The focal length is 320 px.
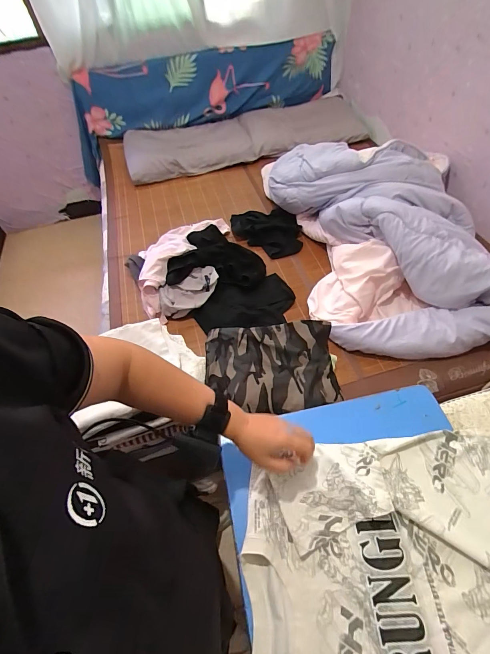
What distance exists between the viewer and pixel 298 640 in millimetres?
416

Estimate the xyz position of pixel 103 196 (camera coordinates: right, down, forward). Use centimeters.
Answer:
(-81.1, -75.1, 184.0)

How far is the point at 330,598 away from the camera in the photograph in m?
0.435

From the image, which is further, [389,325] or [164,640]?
[389,325]

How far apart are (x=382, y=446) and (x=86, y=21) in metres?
2.257

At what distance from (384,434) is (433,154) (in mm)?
1413

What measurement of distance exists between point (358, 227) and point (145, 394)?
1.018 metres

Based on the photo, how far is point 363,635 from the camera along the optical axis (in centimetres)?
41.3

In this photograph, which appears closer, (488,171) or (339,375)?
(339,375)

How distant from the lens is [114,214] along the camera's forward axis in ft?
5.435

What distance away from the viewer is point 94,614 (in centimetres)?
16.9

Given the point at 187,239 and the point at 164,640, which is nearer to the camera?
the point at 164,640

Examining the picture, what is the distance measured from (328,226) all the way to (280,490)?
3.313 ft

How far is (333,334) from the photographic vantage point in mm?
1042

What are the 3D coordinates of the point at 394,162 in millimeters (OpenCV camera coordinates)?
(541, -593, 1159)

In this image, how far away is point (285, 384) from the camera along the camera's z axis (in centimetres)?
79.3

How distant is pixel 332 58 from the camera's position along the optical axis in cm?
193.1

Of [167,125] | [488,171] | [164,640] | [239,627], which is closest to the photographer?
[164,640]

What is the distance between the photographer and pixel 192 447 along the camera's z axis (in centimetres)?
45.1

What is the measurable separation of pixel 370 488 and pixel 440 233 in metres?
0.879

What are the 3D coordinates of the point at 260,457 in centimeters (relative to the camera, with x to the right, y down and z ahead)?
(2.1, 18.0, 44.2)

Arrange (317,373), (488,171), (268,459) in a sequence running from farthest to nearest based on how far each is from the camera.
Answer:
(488,171)
(317,373)
(268,459)

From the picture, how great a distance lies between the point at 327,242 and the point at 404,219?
0.340m
